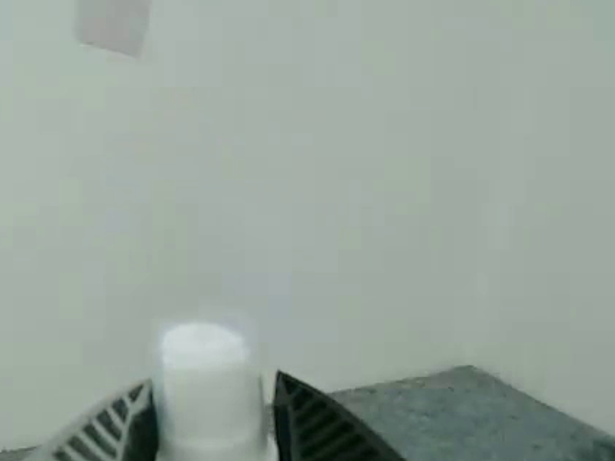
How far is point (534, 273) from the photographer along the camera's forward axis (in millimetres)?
876

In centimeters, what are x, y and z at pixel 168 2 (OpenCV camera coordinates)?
(-11.6, -19.0, 55.2)

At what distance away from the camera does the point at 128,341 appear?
619 mm

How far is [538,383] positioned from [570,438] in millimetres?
127

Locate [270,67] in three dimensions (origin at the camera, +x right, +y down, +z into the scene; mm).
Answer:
(-35, -153, 627)

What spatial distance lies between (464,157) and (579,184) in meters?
0.139

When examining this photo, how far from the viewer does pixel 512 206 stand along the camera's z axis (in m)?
0.892

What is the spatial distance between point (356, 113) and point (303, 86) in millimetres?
76

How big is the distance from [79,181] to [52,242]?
0.057m

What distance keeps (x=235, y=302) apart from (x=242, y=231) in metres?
0.079

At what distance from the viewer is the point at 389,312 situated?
2.710 feet

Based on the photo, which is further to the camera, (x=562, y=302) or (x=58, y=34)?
(x=562, y=302)

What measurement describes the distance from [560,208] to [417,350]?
25.0 cm

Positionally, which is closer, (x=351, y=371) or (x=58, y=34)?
(x=58, y=34)

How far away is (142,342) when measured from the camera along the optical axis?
0.633 metres

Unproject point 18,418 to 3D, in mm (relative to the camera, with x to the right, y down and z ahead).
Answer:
(-268, 174, 576)

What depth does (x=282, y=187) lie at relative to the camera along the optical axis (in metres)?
0.673

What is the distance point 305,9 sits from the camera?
63.3 cm

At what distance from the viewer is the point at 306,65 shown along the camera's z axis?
651 millimetres

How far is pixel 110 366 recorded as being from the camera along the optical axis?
61.6 centimetres

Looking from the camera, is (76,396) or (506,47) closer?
(76,396)
